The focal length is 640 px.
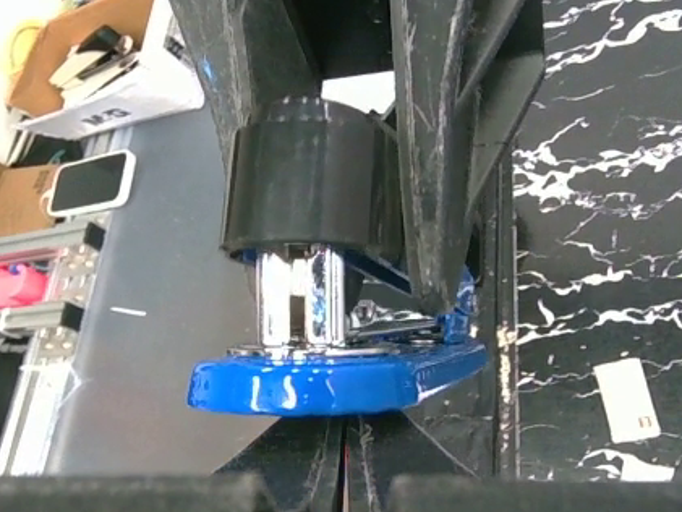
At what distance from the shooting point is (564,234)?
53.2 cm

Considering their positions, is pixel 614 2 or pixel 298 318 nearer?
pixel 298 318

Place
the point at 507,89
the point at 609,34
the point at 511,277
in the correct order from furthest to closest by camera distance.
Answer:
1. the point at 609,34
2. the point at 511,277
3. the point at 507,89

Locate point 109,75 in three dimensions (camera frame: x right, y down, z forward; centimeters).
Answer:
(-30.8, -24.0, 85.9)

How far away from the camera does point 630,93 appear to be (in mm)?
558

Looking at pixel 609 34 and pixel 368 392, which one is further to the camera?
pixel 609 34

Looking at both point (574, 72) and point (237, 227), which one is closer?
point (237, 227)

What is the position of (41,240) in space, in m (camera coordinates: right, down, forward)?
(-0.394, -0.020, 0.841)

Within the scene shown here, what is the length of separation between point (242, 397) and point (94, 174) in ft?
2.776

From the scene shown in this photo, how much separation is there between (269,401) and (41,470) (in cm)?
72.7

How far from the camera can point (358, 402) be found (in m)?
0.092

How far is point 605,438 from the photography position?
45.1 centimetres

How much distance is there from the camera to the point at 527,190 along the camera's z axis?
565mm

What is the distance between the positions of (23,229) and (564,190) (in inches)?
76.44

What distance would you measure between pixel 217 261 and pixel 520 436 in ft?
1.245

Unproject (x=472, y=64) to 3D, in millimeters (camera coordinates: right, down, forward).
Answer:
(26, -38, 126)

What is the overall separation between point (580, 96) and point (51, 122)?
0.655 metres

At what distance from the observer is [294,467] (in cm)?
8.1

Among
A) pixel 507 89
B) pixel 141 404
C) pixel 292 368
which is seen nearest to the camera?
pixel 292 368

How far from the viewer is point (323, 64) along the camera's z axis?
0.172 m

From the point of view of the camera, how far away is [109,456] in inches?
26.13

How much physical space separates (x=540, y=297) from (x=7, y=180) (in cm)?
219.1

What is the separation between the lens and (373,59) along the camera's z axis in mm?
170
